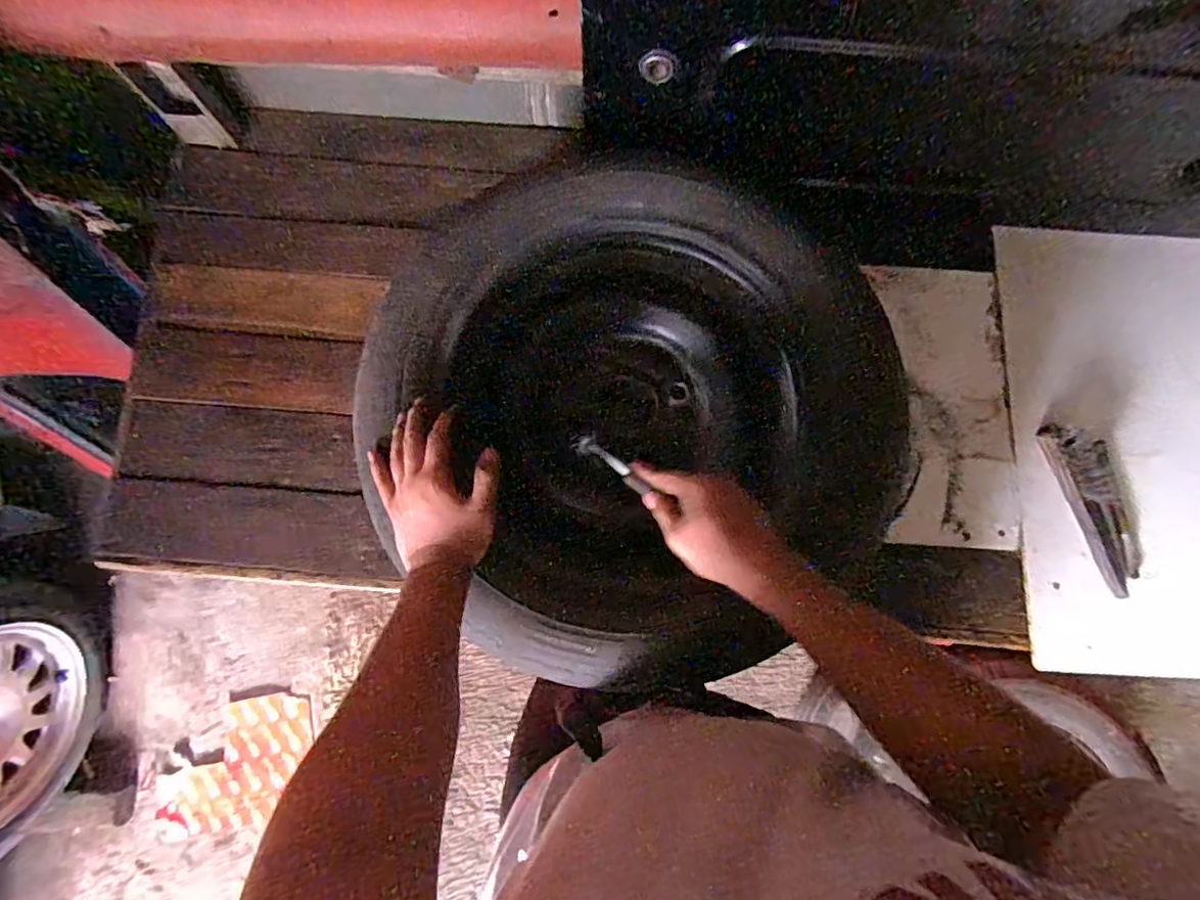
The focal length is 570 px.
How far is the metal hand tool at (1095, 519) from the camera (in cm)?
68.5
